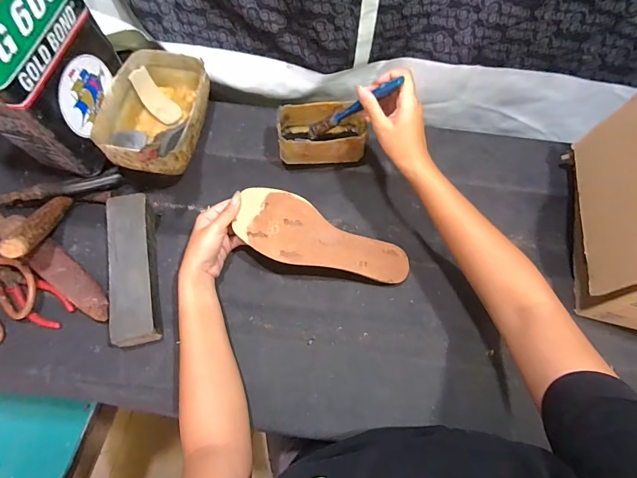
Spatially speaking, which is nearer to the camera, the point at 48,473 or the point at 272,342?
the point at 272,342

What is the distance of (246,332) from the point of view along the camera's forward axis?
0.47 m

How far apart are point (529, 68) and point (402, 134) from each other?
45.1cm

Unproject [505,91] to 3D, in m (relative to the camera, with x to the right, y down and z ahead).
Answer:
(0.387, -0.306, 0.763)

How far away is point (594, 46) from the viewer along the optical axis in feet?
2.09

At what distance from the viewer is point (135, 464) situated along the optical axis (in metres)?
1.17

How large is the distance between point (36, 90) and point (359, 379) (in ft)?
1.63

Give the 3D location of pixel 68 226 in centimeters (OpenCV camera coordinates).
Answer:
(-35.4, -1.8, 52.1)

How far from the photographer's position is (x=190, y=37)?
69.1 cm

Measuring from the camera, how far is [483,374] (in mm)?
454

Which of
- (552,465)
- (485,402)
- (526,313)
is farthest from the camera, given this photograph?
(485,402)

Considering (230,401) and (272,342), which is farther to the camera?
(272,342)

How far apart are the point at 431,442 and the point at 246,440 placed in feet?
0.63

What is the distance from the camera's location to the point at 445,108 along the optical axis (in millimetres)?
823

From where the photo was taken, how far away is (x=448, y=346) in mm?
467

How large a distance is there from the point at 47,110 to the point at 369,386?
1.654ft

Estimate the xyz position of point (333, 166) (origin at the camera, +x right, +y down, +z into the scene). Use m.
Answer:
(0.024, -0.112, 0.568)

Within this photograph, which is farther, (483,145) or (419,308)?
(483,145)

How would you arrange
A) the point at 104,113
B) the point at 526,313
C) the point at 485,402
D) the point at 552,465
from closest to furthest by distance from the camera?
the point at 552,465 → the point at 526,313 → the point at 485,402 → the point at 104,113

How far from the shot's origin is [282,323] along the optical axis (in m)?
0.48

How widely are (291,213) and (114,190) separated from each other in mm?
300

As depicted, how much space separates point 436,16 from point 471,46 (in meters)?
0.09

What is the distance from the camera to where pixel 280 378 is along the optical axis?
44.8 centimetres
